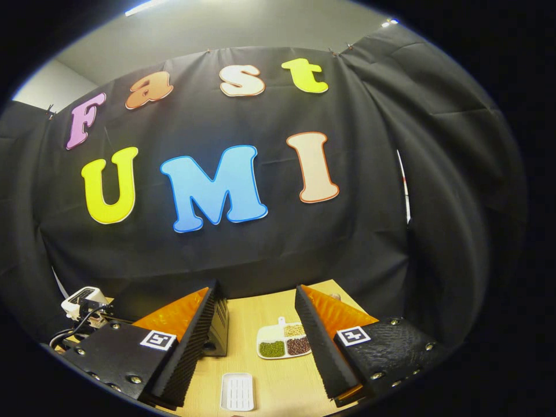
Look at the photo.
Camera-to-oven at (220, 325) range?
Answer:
Roughly 14.9 in.
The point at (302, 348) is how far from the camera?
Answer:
I'd say 13.7 in.
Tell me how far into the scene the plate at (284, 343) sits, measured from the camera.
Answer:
The plate at (284, 343) sits about 14.8 in away.
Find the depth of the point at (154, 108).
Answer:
It's roughly 20.5 in from the lens.
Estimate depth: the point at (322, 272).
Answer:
About 28.4 in.
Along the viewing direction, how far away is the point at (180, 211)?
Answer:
22.9 in, roughly.
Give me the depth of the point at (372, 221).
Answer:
I'd say 28.8 in.
